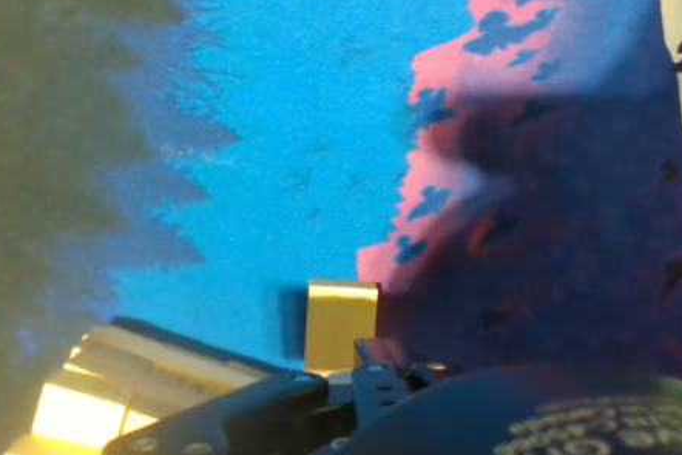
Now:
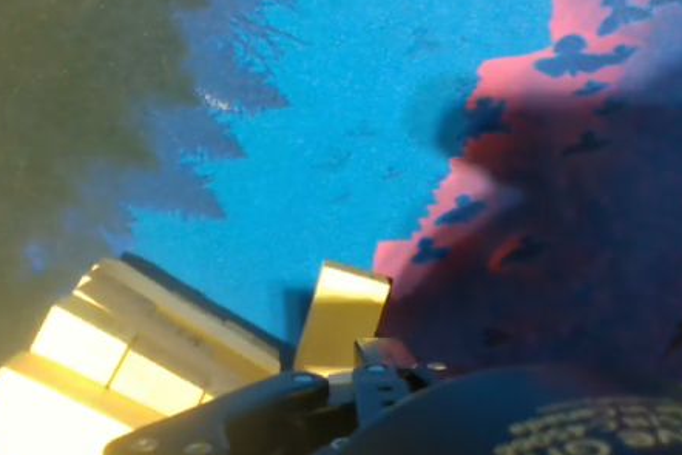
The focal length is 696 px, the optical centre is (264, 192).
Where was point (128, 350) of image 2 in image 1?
[128, 411]
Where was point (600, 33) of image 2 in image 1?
[519, 3]
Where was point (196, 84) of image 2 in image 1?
[146, 138]
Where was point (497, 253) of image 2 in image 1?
[474, 236]
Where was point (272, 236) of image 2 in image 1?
[253, 269]
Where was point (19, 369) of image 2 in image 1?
[23, 453]
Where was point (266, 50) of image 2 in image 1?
[206, 91]
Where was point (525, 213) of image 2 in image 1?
[491, 191]
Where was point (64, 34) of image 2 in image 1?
[9, 120]
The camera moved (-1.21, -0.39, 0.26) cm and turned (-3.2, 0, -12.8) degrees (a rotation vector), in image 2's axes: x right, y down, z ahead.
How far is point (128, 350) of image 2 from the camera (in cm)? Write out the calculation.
In image 1: (128, 411)
Lens distortion: small
With the camera's turn undone = (128, 411) rotated by (3.2, 0, 12.8) degrees = (90, 334)
Shift in x = 90 − 128 = -38 px
Pixels from centre = 90 − 264 = -174 px
Depth = (focal length × move right − pixels from centre × move ahead) ÷ shift = (696 × (-1.21) − (-174) × 0.26) ÷ (-38) = (-842.16 − (-45.24)) ÷ (-38) = -796.92 ÷ (-38) = 21.0 cm
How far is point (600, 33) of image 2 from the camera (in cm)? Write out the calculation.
In image 1: (519, 3)
Lens distortion: small
With the camera's turn undone = (519, 3) rotated by (3.2, 0, 12.8) degrees = (563, 24)
Shift in x = 563 − 600 = -37 px
Pixels from centre = 563 − 264 = 299 px
Depth = (focal length × move right − pixels from centre × move ahead) ÷ shift = (696 × (-1.21) − 299 × 0.26) ÷ (-37) = (-842.16 − 77.74) ÷ (-37) = -919.9 ÷ (-37) = 24.9 cm
